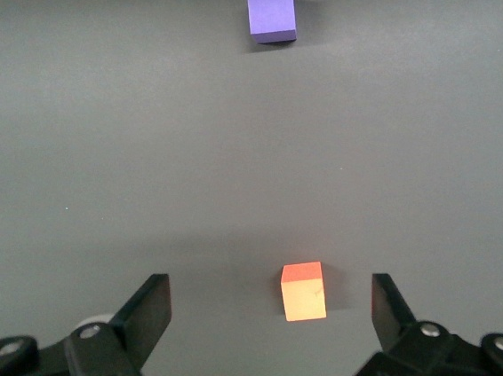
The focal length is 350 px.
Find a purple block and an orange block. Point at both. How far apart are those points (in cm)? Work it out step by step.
Purple block: at (271, 3), depth ≈ 45.9 cm
Orange block: at (300, 280), depth ≈ 50.9 cm
Offset across the image ≈ 39.2 cm
Depth offset = 50.9 − 45.9 = 5.0 cm
Total distance = √(offset across the image² + depth offset²) = √(39.2² + 5.0²) = 39.5 cm
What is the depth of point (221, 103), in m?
0.54
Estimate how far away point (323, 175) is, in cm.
54.1
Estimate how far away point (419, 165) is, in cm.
52.9
